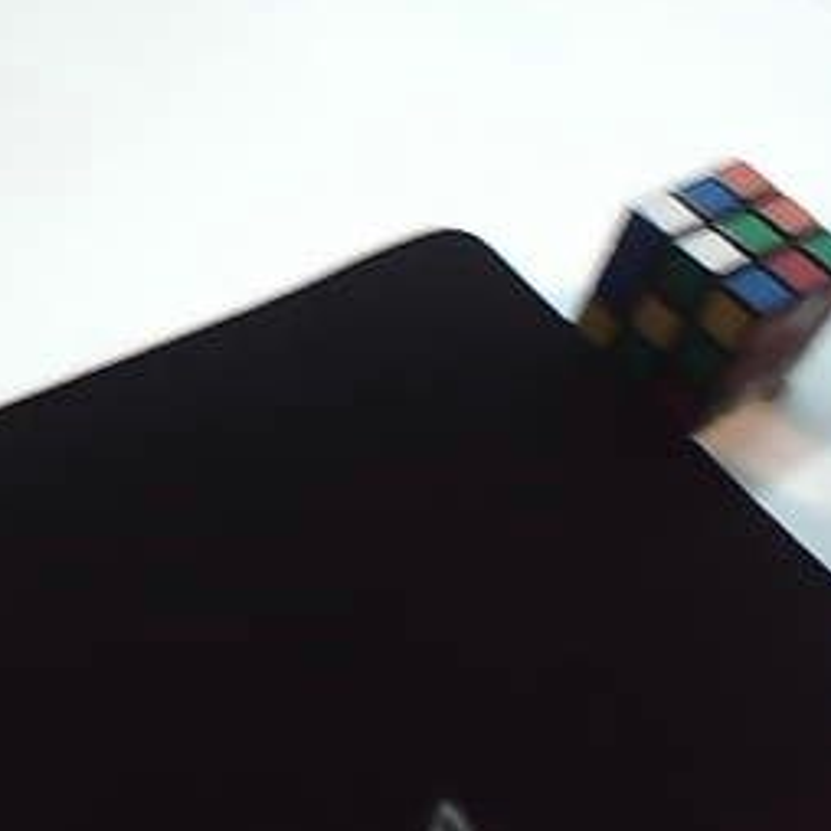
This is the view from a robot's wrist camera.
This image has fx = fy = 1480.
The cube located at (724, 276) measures 7.5 cm across.
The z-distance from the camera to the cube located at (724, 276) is 45.6 cm.
